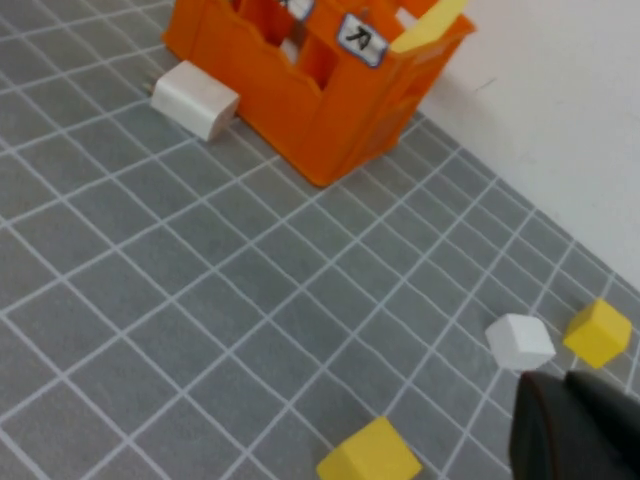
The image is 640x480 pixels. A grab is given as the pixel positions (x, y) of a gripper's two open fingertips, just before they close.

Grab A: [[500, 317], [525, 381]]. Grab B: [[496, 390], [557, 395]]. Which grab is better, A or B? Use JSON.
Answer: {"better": "A", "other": "misses"}

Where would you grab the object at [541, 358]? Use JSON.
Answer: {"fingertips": [[479, 302], [550, 397]]}

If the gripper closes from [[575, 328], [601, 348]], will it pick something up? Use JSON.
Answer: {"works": false, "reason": "too_narrow"}

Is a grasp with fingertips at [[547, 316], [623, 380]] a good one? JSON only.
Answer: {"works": true}

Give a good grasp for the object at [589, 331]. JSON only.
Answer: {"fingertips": [[560, 316], [617, 360]]}

